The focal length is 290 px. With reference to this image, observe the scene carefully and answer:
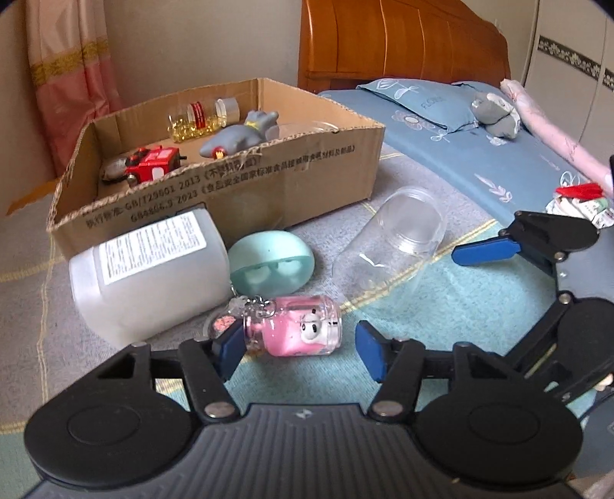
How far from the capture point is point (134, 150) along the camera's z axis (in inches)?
12.17

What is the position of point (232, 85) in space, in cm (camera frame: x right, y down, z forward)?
(-9.9, -23.9, 33.6)

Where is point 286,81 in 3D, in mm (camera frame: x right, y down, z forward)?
(-75, -745, 1038)

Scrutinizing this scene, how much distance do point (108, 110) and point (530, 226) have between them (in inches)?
35.06

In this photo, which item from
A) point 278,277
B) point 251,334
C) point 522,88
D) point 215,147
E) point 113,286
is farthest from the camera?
point 522,88

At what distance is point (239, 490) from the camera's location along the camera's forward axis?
0.121 feet

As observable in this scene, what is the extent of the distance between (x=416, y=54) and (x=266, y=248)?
1.365 metres

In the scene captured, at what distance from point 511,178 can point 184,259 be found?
80.3 centimetres

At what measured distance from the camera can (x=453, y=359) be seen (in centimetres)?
8.2

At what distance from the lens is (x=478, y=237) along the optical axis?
24.4cm

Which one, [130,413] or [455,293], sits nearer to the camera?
[130,413]

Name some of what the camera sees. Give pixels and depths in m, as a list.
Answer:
- pink keychain bottle (293,329): 0.139 m
- cardboard box (230,200): 0.175 m

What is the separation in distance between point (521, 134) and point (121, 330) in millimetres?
1522

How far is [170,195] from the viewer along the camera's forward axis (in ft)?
0.483

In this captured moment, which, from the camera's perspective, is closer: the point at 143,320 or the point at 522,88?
the point at 143,320

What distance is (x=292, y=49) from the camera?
0.941 m

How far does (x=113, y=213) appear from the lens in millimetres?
130

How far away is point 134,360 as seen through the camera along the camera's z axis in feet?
0.257
